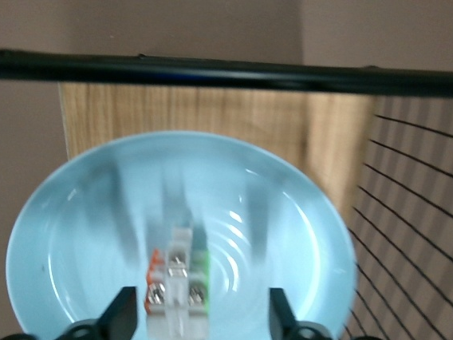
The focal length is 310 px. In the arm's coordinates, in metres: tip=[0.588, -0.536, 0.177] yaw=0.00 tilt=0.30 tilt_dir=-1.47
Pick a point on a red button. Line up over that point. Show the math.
Red button: at (178, 298)
Where the gripper would land: (202, 311)
Error right in the picture ≈ -0.011 m
Error up in the picture ≈ 0.016 m
Picture right, in the arm's axes = (cos(yaw), sin(yaw)) = (cos(0.00), sin(0.00)) = (1.000, 0.000)
Picture up, in the arm's axes = (-sin(yaw), cos(yaw)) = (0.000, 1.000)
Move = error right × picture right + error up × picture up = -0.011 × (1.000, 0.000) + 0.016 × (0.000, 1.000) = (-0.011, 0.016) m
New position = tip + move = (0.588, -0.536) + (-0.011, 0.016) = (0.577, -0.520) m
Length of the move = √((-0.011)² + 0.016²) = 0.019 m
Lined up to begin with (within 0.02 m)? 0.019 < 0.02, so yes
